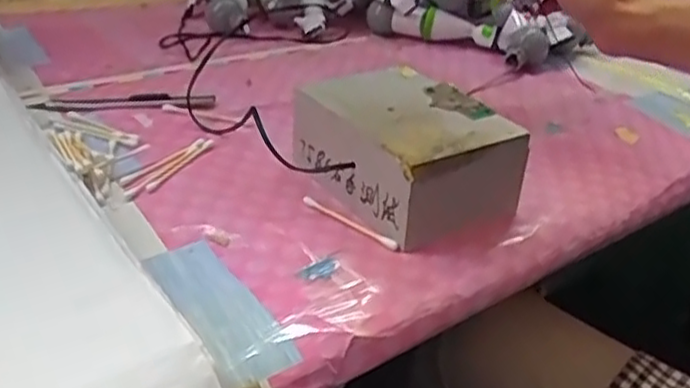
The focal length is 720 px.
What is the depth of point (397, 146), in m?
0.432
